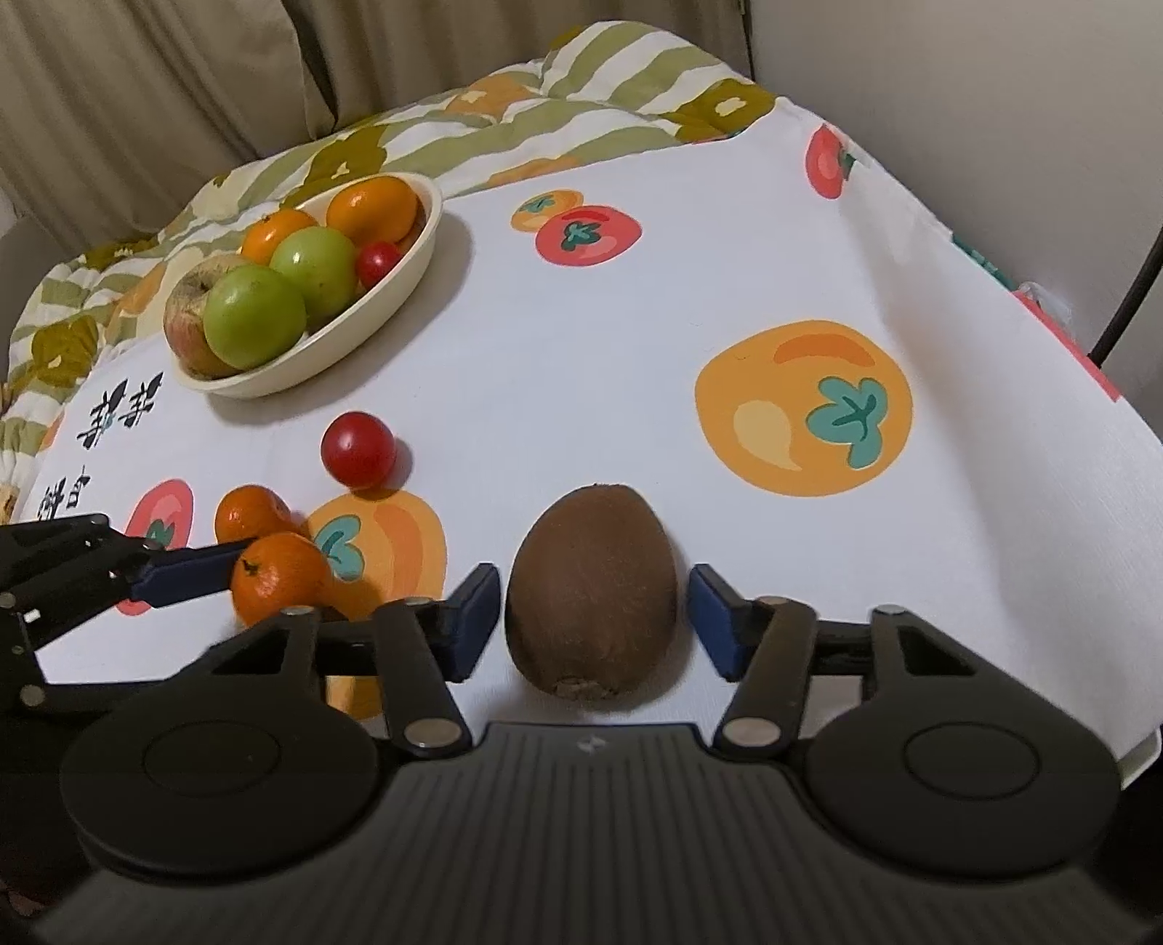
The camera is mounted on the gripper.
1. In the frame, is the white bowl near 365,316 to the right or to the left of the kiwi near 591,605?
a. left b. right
a
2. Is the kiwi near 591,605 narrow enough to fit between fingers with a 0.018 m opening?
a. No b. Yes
a
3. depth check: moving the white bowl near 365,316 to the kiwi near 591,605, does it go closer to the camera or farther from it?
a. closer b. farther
a
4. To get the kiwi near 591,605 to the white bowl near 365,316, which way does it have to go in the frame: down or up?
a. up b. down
a
